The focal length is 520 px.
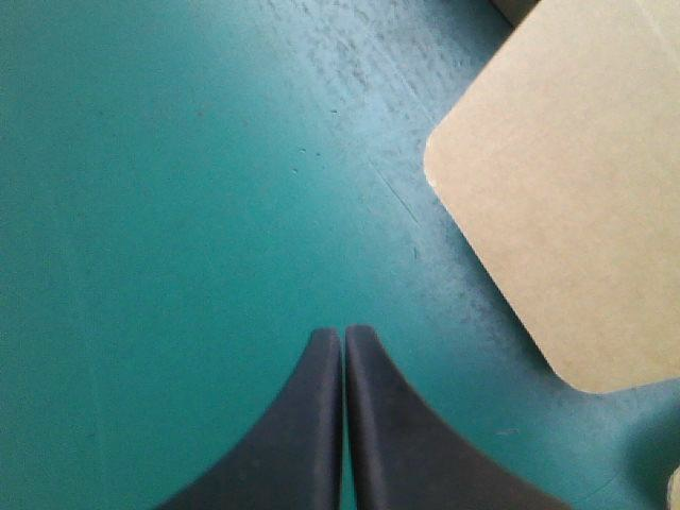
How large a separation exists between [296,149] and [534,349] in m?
0.174

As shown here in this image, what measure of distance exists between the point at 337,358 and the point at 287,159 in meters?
0.233

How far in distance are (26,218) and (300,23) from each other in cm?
23.1

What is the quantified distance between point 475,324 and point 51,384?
0.264 m

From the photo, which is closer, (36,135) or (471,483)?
(471,483)

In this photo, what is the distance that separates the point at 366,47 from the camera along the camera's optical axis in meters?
0.323

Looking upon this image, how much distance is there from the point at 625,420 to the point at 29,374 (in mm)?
343

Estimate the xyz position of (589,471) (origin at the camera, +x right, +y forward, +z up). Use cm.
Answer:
(11.6, 24.2, -11.1)

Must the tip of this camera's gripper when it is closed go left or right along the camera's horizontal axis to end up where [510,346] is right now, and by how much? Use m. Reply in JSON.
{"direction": "right", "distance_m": 0.085}

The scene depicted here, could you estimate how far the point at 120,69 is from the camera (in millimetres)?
375

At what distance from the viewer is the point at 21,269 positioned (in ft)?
1.183

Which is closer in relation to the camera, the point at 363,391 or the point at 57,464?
the point at 363,391

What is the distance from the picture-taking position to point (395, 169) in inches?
11.83

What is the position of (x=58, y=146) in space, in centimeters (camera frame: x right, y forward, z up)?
(-19.6, 37.5, 5.9)

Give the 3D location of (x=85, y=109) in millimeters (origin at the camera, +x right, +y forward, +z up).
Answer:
(-177, 376, 84)

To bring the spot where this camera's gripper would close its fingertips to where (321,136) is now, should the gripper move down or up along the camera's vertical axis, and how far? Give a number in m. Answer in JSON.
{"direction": "up", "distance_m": 0.088}

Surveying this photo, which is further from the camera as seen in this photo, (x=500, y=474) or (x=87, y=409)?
(x=87, y=409)

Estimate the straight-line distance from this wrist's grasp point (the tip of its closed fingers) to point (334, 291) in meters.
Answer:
0.175

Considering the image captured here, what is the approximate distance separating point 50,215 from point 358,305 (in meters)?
0.227

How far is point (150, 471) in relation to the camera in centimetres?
30.4

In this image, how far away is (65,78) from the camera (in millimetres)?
388

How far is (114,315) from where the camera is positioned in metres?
0.333

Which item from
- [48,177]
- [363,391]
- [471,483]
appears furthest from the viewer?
[48,177]

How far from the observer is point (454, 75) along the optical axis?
303mm

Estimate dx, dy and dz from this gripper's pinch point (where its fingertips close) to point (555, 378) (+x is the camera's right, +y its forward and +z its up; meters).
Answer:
(0.104, 0.134, -0.041)

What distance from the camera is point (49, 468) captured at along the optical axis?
1.058 ft

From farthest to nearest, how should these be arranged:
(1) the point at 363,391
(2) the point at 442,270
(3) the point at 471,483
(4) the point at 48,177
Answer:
(4) the point at 48,177
(2) the point at 442,270
(1) the point at 363,391
(3) the point at 471,483
